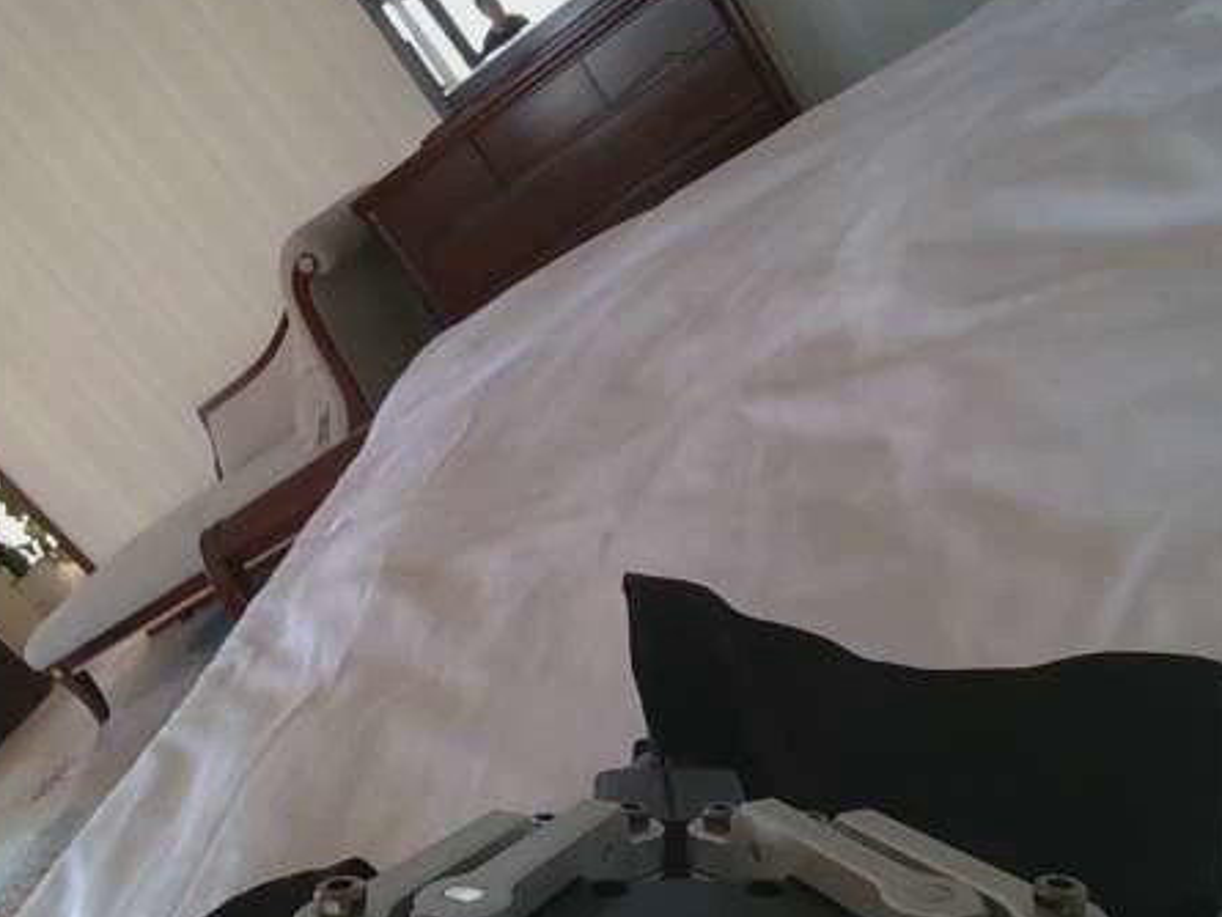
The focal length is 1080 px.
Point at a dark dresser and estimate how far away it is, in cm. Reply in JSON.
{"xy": [660, 80], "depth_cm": 274.7}
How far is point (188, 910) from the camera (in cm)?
52.6
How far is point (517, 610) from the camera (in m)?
0.603
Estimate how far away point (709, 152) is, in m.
2.813
